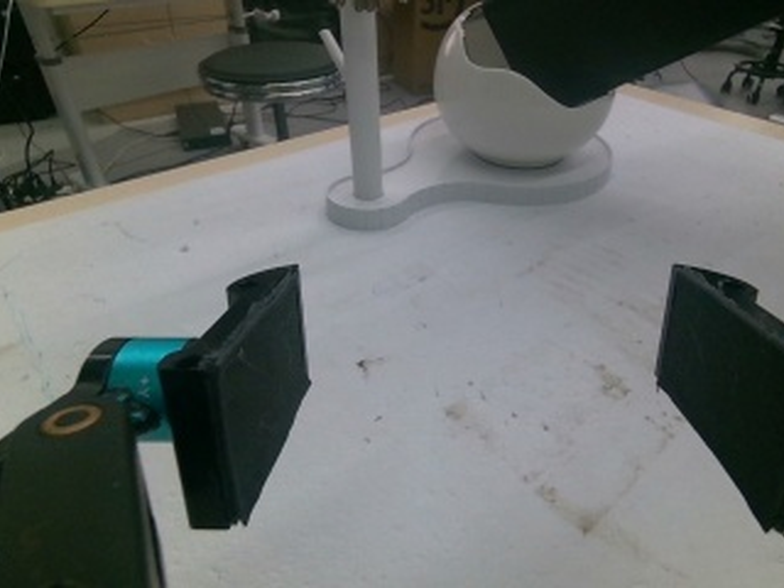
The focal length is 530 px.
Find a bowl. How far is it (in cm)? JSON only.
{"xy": [518, 104], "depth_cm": 35.2}
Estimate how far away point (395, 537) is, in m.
0.185
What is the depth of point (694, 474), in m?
0.210
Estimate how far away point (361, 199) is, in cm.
35.8
